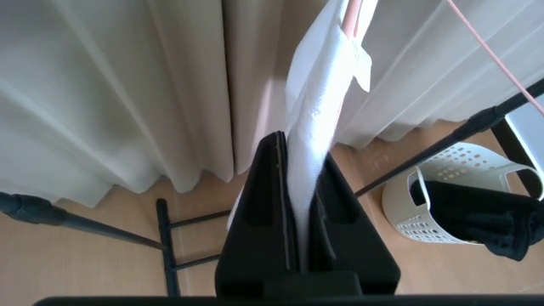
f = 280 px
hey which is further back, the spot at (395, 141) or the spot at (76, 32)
The spot at (395, 141)

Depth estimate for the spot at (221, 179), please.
About 125.8 cm

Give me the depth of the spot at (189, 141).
About 93.0 cm

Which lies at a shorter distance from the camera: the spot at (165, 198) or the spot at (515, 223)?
The spot at (515, 223)

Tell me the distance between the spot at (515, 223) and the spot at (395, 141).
About 62.5 cm

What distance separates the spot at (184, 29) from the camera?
About 50.3 cm

